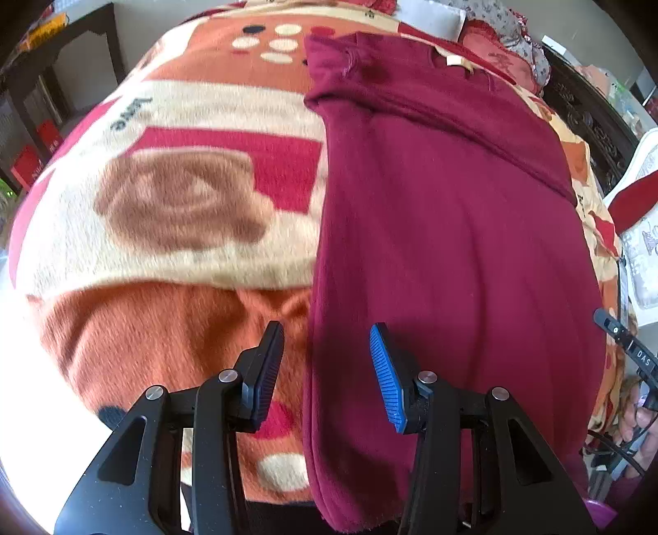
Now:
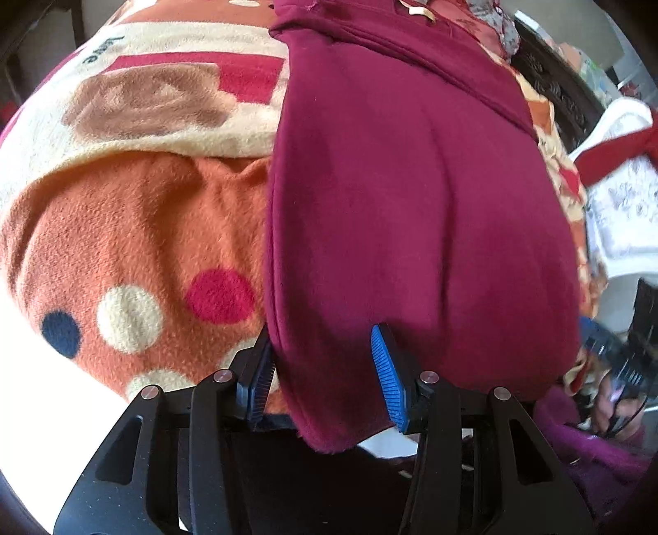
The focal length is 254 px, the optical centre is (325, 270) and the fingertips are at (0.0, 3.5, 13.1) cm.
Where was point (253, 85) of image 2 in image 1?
[290, 187]
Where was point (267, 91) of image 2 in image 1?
[304, 195]
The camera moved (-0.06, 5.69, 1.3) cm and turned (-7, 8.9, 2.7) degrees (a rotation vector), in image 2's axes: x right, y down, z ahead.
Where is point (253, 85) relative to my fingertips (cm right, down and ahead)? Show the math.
Match in image 1: (290, 187)
Lens distortion: too large to triangulate
Depth ≈ 14.3 cm
Right of the camera ≈ -5.2 cm
Down from the camera ≈ -13.3 cm
From the fingertips = (right, down, depth) - fingertips = (-5.2, -13.3, 14.3) - (0.0, 3.5, 13.1) = (-5.2, -16.8, 1.2) cm
Would closing now pinch that exact spot? no
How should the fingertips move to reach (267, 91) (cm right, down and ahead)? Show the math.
Match in image 1: (304, 195)
Lens distortion: too large to triangulate
Depth ≈ 14.5 cm
Right of the camera ≈ -4.1 cm
Down from the camera ≈ -12.7 cm
From the fingertips = (right, down, depth) - fingertips = (-4.1, -12.7, 14.5) - (0.0, 3.5, 13.1) = (-4.1, -16.2, 1.4) cm
Would closing now pinch that exact spot? no
